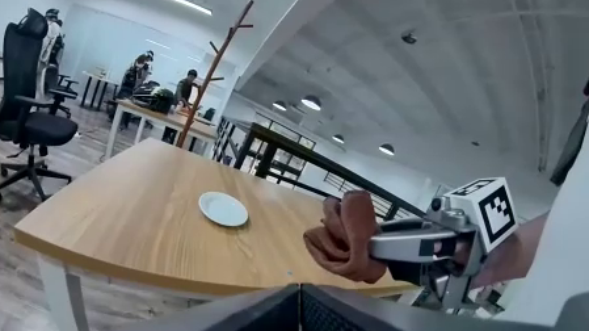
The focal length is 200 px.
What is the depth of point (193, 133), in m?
1.66
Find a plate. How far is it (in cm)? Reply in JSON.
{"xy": [221, 206], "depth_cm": 49.1}
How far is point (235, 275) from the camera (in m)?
0.29
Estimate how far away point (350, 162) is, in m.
6.10
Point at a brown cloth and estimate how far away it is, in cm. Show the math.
Position in the image: (337, 244)
Edge pixels: (307, 248), (371, 235)
Size in the image = sqrt((371 - 307)^2 + (248 - 235)^2) = 65 px
Physical size ≈ 6.5 cm
Depth = focal length * physical size / size in the image = 200 * 6.5 / 65 = 20.0 cm
